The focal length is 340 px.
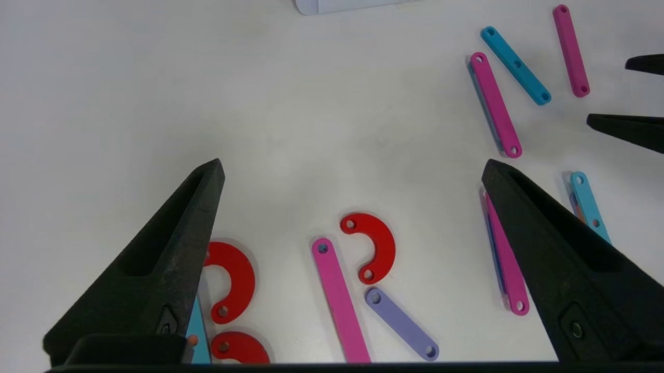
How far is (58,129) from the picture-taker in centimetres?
30.4

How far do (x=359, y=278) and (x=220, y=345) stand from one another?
0.437 ft

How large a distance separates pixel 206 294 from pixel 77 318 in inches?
9.58

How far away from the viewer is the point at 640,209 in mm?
390

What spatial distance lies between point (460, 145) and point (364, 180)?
4.70 inches

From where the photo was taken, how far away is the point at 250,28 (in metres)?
0.360

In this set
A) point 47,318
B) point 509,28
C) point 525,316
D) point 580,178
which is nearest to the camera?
point 47,318

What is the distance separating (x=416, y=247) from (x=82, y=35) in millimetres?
393

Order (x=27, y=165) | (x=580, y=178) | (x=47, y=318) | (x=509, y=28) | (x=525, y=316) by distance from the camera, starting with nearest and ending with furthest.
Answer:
(x=47, y=318)
(x=27, y=165)
(x=525, y=316)
(x=580, y=178)
(x=509, y=28)

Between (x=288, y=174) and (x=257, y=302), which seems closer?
(x=257, y=302)

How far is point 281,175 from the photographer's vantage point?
32.7cm

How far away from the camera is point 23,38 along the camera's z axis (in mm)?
319

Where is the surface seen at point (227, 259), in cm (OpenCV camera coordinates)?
(-8.9, 6.6, 29.4)

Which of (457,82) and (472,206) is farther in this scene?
(457,82)

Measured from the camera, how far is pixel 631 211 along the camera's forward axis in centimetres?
38.8

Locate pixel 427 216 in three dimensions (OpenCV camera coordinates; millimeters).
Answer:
(102, 34, 343)

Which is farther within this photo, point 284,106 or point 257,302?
point 284,106

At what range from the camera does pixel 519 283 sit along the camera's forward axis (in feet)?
1.093

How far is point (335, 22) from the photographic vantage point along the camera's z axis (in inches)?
14.93

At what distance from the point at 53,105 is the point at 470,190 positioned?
418mm

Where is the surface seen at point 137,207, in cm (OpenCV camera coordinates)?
(-17.2, 2.1, 29.9)

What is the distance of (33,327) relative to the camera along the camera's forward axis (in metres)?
0.266

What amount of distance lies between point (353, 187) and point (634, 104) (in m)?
0.392
